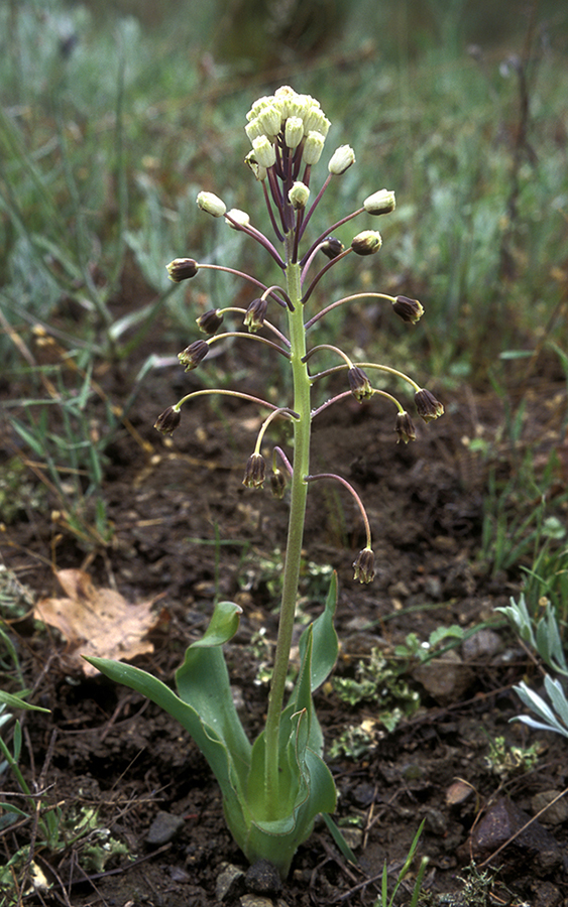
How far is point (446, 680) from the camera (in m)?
0.459
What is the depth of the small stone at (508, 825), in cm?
39.5
